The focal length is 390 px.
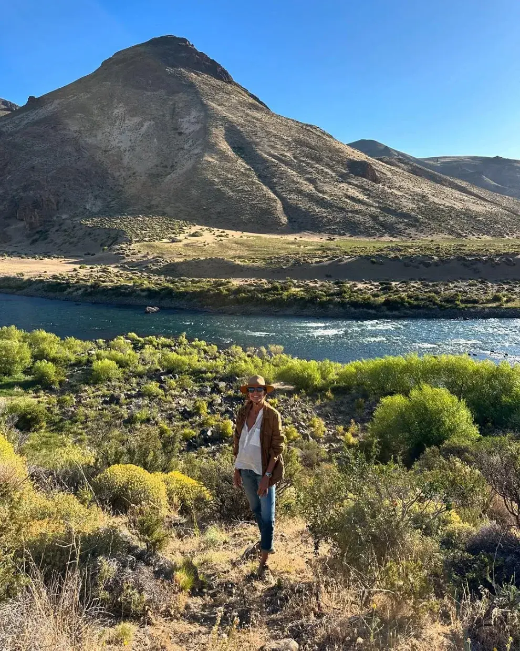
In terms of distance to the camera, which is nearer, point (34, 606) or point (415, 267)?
point (34, 606)

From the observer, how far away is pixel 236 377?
16.1 meters

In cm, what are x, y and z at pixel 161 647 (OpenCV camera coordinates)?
(-76, 247, 299)

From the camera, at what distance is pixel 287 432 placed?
36.5 ft

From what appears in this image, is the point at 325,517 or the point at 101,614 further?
the point at 325,517

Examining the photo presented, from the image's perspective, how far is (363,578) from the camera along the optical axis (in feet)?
11.7

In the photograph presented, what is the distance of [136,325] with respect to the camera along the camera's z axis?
92.0ft

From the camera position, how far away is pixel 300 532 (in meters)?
5.08

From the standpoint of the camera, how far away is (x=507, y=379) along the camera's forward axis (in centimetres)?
1282

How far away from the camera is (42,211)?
6919 centimetres

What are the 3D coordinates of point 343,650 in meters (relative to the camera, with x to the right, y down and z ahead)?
(0.61, 2.37, 2.84)

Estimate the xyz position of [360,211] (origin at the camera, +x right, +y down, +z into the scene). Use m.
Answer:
(16.60, -18.86, 64.56)

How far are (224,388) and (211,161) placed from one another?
230ft

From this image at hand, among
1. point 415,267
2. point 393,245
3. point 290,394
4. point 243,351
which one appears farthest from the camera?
point 393,245

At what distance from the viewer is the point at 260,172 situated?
7400 centimetres

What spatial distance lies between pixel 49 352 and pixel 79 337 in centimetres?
846

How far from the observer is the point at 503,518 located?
507cm

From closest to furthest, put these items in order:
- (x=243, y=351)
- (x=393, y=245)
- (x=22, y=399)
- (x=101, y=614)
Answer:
(x=101, y=614) < (x=22, y=399) < (x=243, y=351) < (x=393, y=245)

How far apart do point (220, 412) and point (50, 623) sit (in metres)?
10.1

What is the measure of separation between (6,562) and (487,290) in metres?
37.4

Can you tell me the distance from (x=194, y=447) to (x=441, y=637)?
8141 millimetres

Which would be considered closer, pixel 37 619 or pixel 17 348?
pixel 37 619

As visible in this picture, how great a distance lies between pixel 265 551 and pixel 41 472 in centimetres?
382
